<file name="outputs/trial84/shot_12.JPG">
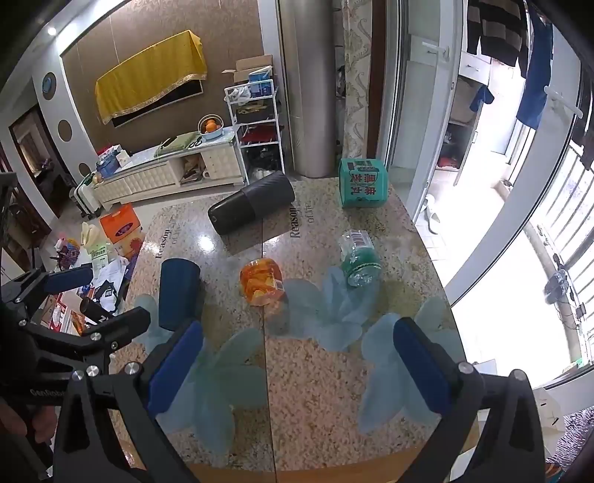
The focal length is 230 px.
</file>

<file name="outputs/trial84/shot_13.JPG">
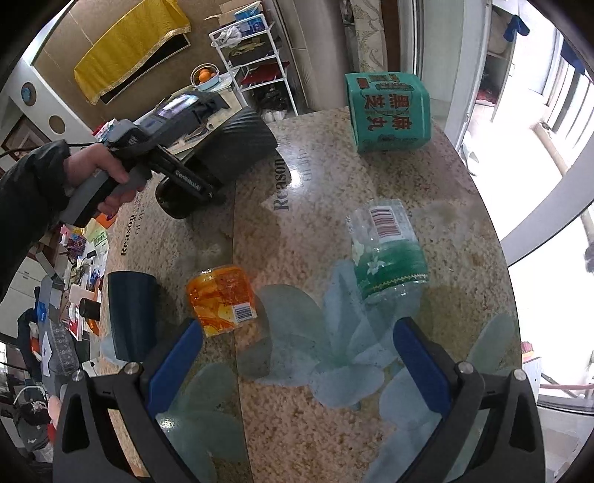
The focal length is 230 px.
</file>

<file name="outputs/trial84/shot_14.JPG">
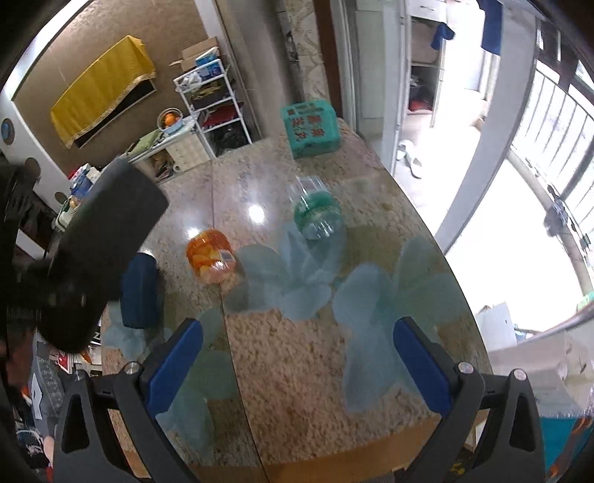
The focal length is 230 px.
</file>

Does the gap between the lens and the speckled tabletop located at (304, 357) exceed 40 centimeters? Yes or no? no
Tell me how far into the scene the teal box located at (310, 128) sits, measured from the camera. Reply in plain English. It's roughly 34.7 centimeters from the lens.
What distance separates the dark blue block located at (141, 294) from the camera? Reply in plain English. That's 28.6 centimeters.
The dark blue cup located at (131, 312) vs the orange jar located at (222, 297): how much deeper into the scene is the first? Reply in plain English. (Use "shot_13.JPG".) Around 3.0 centimeters deeper.
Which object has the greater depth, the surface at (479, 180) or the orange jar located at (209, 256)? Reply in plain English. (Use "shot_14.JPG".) The surface at (479, 180) is the farther one.
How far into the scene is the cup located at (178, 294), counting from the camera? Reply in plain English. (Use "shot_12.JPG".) Somewhere near 32.8 centimeters.
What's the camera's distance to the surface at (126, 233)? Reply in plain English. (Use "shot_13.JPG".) Depth: 34.9 centimeters.
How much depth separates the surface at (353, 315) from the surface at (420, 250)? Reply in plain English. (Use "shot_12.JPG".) Depth difference is 6.3 centimeters.
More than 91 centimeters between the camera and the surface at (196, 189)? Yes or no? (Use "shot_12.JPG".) yes
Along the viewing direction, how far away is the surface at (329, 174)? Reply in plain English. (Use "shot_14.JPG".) Depth: 38.8 centimeters.
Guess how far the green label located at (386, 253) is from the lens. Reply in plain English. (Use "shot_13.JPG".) Maybe 16.4 centimeters.
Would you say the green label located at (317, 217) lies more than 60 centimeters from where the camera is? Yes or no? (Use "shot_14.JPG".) no
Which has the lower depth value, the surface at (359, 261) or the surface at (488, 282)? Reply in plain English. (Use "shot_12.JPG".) Closer: the surface at (359, 261)
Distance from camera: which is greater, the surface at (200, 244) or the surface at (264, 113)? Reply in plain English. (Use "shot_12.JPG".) I think the surface at (264, 113).
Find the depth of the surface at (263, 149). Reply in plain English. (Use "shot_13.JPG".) Approximately 26.8 centimeters.
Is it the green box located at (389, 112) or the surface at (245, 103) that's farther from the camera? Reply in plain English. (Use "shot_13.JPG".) the surface at (245, 103)
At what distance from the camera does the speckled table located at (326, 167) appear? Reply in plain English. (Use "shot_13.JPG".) About 28.0 centimeters from the camera.
